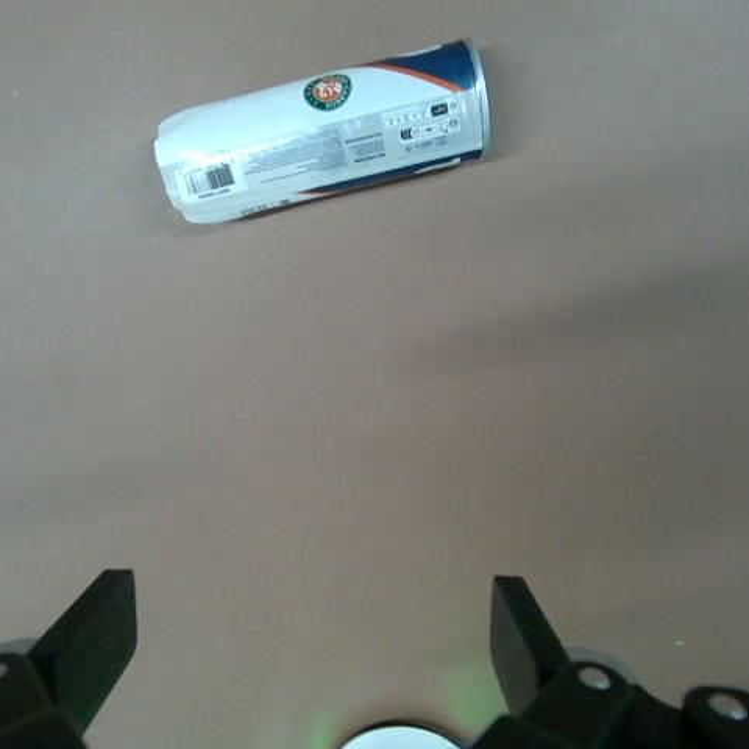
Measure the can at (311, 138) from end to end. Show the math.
Actual size ≈ 20.7 cm
Edges: (163, 175), (486, 95)
Size in pixels = √((486 - 163)² + (175 - 95)²) = 333 px
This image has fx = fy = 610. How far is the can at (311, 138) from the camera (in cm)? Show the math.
Distance from the camera = focal length × actual size / size in pixels = 610 × 20.7 / 333 = 37.9 cm
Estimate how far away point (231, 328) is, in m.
0.485
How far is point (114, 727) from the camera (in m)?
0.624
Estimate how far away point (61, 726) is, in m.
0.084
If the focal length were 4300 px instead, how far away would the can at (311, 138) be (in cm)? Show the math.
Distance from the camera = focal length × actual size / size in pixels = 4300 × 20.7 / 333 = 267.3 cm
